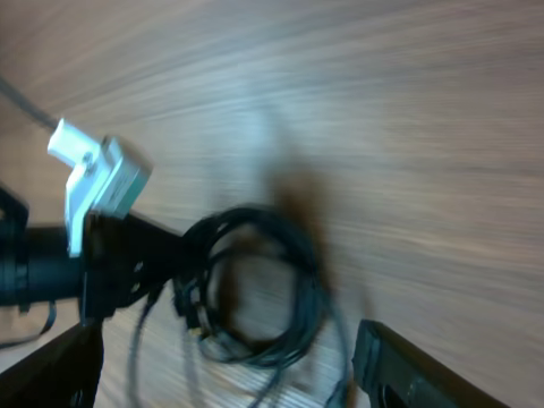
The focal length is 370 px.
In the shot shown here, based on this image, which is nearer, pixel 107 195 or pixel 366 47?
pixel 107 195

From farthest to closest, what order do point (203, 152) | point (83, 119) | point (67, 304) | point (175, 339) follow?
1. point (67, 304)
2. point (83, 119)
3. point (175, 339)
4. point (203, 152)

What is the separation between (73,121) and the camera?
1.640ft

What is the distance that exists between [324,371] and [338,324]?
3.9 centimetres

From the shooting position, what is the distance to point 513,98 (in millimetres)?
210

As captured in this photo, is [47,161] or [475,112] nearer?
[475,112]

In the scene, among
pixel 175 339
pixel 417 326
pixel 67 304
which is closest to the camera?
pixel 417 326

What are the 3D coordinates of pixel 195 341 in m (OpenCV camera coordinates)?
(-0.077, 0.137, 0.360)

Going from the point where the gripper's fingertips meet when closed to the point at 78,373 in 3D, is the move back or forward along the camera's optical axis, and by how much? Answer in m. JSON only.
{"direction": "back", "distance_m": 0.019}

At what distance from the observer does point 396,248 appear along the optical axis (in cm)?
24.8

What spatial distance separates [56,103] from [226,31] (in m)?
0.354

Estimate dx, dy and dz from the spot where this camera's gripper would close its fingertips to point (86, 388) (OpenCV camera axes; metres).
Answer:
(-0.032, 0.008, -0.015)

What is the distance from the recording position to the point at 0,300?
0.212m

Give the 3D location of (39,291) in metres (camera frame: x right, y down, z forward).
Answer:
(-0.149, 0.056, 0.220)

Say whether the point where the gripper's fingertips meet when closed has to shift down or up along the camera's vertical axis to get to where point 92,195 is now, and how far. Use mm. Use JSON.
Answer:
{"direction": "up", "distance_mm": 40}

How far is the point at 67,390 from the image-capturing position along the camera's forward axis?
0.234 ft

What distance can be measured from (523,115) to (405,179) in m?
0.068

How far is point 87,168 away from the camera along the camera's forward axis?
217mm

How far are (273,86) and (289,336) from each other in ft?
0.651

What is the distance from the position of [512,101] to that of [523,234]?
72 mm

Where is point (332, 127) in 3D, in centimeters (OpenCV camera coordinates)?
(4.3, -5.5, 27.1)

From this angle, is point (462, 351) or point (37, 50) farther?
point (37, 50)

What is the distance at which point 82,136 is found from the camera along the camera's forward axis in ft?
0.731

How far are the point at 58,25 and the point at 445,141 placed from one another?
56.4 cm

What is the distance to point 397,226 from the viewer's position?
247 mm

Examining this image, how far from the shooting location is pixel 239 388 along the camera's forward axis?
1.077ft

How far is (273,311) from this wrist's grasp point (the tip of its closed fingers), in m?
0.217
